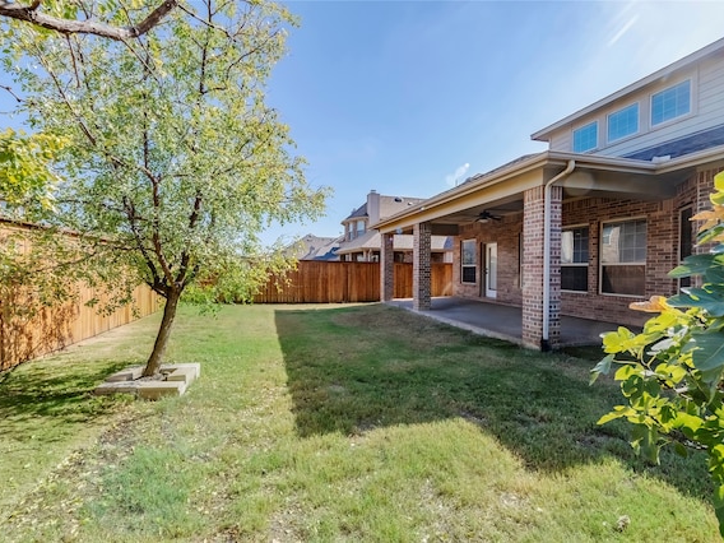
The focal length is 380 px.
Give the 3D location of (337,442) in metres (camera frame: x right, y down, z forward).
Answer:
(-0.23, 1.54, 3.41)

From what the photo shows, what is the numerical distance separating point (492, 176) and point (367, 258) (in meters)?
20.0

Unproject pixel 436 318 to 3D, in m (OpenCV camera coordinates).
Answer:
(1.94, 1.22, 9.94)

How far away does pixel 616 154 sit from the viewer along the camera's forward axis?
9.65 m

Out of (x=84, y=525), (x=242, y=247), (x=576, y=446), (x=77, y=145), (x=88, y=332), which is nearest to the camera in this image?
(x=84, y=525)

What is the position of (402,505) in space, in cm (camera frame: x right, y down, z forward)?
(27, 156, 254)

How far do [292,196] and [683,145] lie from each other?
7522 millimetres

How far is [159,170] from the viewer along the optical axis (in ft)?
14.9

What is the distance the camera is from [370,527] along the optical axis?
2331mm

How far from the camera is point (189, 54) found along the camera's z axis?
4.81 m

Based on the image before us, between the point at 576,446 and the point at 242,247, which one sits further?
the point at 242,247

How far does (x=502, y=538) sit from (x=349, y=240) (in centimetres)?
2955

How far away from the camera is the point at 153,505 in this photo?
2.59m

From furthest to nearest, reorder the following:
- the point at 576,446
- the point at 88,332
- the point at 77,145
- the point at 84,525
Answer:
the point at 88,332, the point at 77,145, the point at 576,446, the point at 84,525

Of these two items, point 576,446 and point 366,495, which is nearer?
point 366,495

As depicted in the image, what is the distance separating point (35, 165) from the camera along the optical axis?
2.68 meters

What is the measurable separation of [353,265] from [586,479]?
14894 mm

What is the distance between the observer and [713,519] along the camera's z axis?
229cm

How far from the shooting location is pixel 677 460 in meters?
3.03

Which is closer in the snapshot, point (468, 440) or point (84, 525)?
point (84, 525)

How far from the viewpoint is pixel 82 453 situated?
3.34 meters

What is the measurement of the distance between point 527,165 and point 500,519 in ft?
18.2

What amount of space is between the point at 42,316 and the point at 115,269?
3.00 meters
